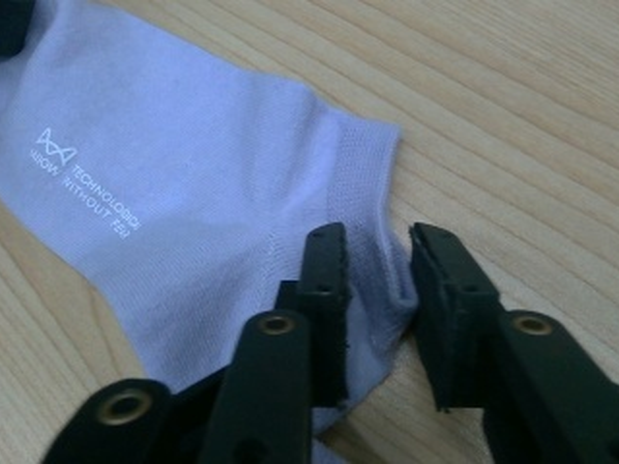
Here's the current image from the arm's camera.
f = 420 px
Q: How far back from the lens is pixel (480, 22)? A rough figure will do. Answer in a sentence.
A: It's roughly 14 cm from the lens.
Q: Of the two, pixel (86, 120) and pixel (420, 304), which is closest to the camera? Answer in a sentence.
A: Pretty sure it's pixel (420, 304).
Q: From where the camera is, is pixel (29, 200) the more distant one compared to pixel (616, 273)?
A: yes
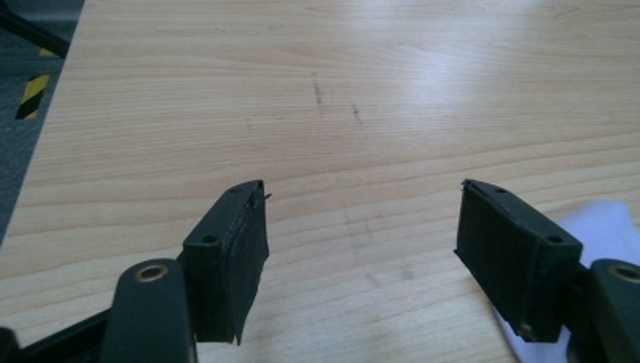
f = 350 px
Q: How far back from the lens is pixel (409, 296)? A rough figure will do. Answer in a sentence.
A: It's roughly 15 cm from the lens.
Q: Of the two, pixel (513, 40) and pixel (34, 271), which is closest to the camera? Answer in a sentence.
A: Pretty sure it's pixel (34, 271).
Q: From where the camera is, is pixel (382, 180) the more distant one compared to pixel (115, 261)?
A: yes
